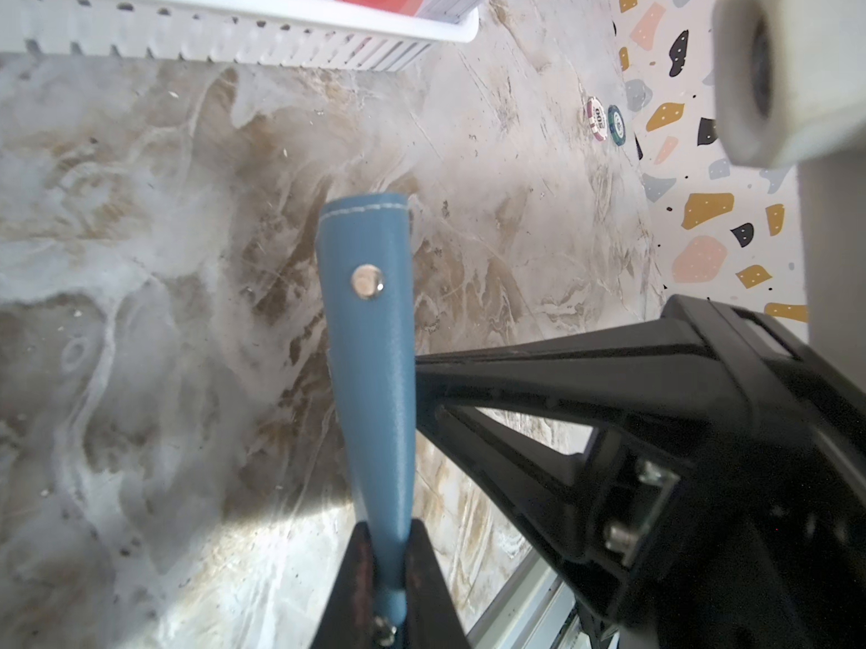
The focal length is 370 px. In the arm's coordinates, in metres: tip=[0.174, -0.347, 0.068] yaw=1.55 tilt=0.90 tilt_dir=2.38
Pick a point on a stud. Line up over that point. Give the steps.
Stud: at (367, 283)
Going straight down, the gripper lands at: (281, 501)
Gap right in the picture ≈ -0.021 m, after correcting for the viewing angle (in raw pixels, the point is right of the landing spot)
Gap up in the picture ≈ 0.056 m
Picture right, in the arm's axes = (cos(yaw), sin(yaw)) = (cos(1.55), sin(1.55)) = (0.021, 1.000)
Picture up, in the arm's axes = (-sin(yaw), cos(yaw)) = (-1.000, 0.021)
Move = gap right × picture right + gap up × picture up = -0.021 × (0.021, 1.000) + 0.056 × (-1.000, 0.021) = (-0.056, -0.020) m
New position = tip + move = (0.174, -0.347) + (-0.056, -0.020) = (0.118, -0.367) m
Distance to move = √((-0.056)² + (-0.020)²) = 0.059 m
Lined up before the move (within 0.02 m)? 0.059 ≥ 0.02, so no
